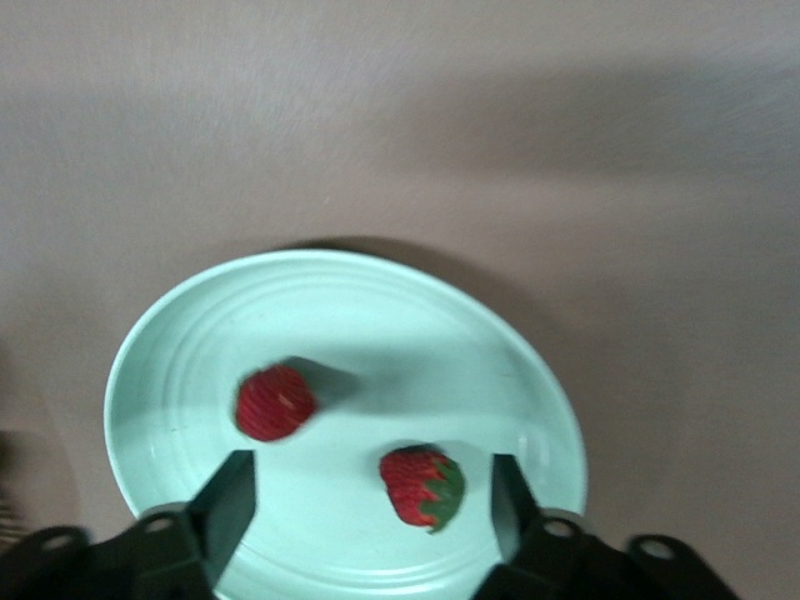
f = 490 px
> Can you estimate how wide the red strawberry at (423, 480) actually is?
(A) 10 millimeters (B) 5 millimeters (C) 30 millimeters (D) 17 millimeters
C
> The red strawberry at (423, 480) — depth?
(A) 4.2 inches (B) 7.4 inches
B
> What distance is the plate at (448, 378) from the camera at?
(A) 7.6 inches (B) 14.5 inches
A
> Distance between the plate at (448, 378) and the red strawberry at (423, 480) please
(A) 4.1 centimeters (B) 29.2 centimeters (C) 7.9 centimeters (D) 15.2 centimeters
A
